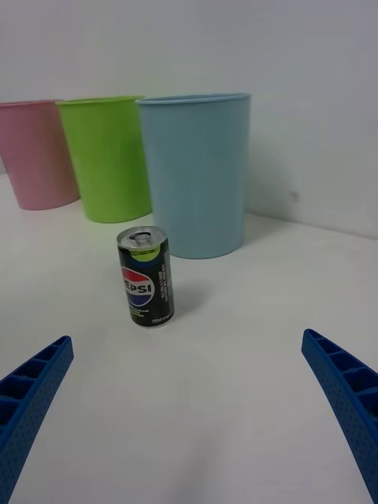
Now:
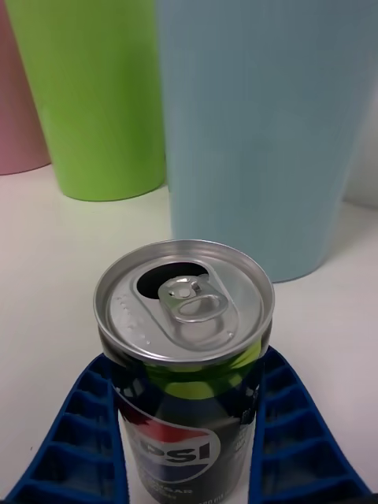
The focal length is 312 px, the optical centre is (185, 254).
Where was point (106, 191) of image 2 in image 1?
[116, 214]
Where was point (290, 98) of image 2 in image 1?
[199, 168]
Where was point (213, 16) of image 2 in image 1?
[164, 139]
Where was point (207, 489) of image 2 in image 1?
[163, 313]
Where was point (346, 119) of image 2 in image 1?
[227, 174]
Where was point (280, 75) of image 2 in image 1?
[193, 160]
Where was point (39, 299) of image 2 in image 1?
[85, 269]
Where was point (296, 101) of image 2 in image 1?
[202, 169]
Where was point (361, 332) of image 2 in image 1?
[246, 274]
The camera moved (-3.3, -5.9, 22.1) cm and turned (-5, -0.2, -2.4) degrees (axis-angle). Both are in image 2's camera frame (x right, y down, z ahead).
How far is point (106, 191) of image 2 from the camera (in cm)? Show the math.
Match in image 1: (116, 214)
Lens distortion: small
Without the rotation = (116, 214) rotated by (5, 0.2, 2.4) degrees = (118, 183)
Shift in x = 118 - 106 = 12 px
Pixels from centre = 118 - 185 = -67 px
Depth = (focal length * move right - pixels from centre * move ahead) / shift = (312 * (-3.3) - (-67) * 22.1) / 12 = (-1029.6 - (-1480.7)) / 12 = 451.1 / 12 = 37.6 cm
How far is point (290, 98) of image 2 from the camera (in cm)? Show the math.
Match in image 1: (199, 168)
Lens distortion: small
Without the rotation = (199, 168) rotated by (5, 0.2, 2.4) degrees = (205, 139)
Shift in x = 205 - 290 = -85 px
Pixels from centre = 205 - 185 = 20 px
Depth = (focal length * move right - pixels from centre * move ahead) / shift = (312 * (-3.3) - 20 * 22.1) / (-85) = (-1029.6 - 442) / (-85) = -1471.6 / (-85) = 17.3 cm
